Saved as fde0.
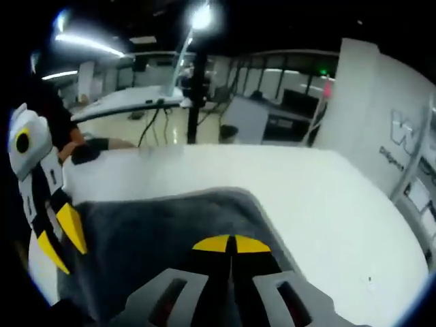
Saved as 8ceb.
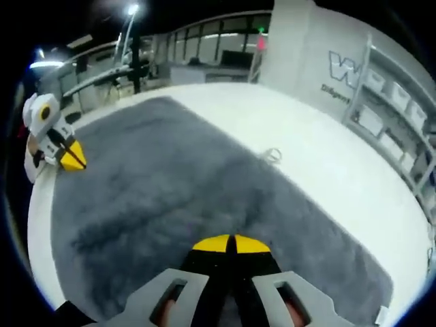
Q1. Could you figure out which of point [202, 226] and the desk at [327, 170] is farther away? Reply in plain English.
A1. The desk at [327, 170] is deeper.

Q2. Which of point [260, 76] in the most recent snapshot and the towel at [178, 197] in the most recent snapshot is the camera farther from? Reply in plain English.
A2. It's point [260, 76] in the most recent snapshot.

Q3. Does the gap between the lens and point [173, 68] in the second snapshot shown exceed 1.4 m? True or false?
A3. True.

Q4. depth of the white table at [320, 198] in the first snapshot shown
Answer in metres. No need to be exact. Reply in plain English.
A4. Somewhere near 0.28 m.

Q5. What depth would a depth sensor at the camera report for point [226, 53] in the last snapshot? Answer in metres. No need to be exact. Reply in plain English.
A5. It's 2.62 m away.

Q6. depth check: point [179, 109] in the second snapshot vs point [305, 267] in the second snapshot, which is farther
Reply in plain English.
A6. Point [179, 109] in the second snapshot, I'd say.

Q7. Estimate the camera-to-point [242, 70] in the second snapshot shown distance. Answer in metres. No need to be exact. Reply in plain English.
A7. It's 2.04 m away.

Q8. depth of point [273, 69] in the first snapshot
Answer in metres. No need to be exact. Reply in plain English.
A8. Estimated at 3.34 m.

